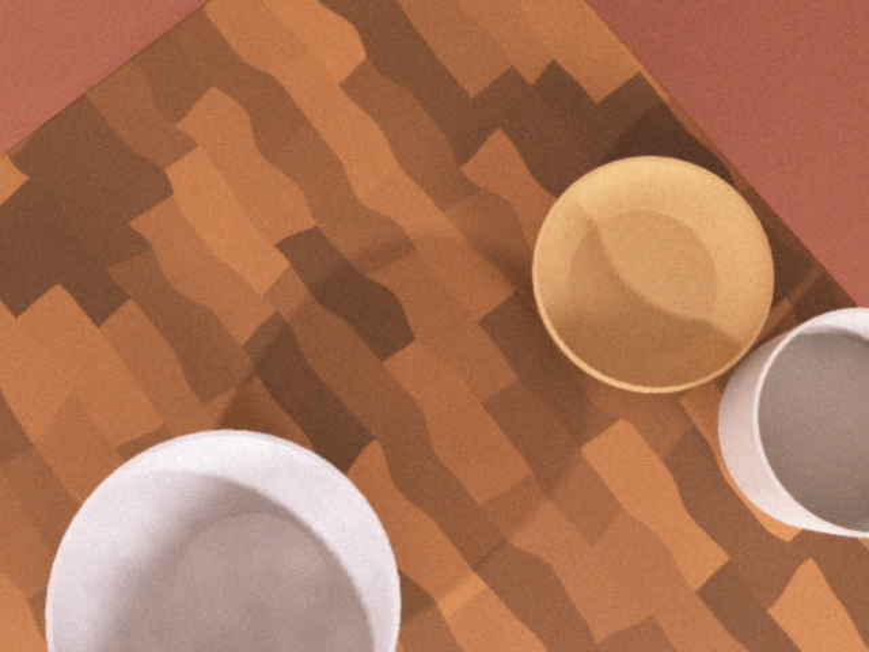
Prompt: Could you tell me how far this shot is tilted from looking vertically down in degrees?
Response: 9

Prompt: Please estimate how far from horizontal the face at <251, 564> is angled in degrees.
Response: 0

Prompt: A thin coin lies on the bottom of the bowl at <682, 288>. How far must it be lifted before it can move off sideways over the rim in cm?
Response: 2.7

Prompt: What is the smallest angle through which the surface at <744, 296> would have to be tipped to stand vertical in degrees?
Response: 44

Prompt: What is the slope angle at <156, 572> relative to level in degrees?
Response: 40

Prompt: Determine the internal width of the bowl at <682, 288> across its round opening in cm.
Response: 11.6

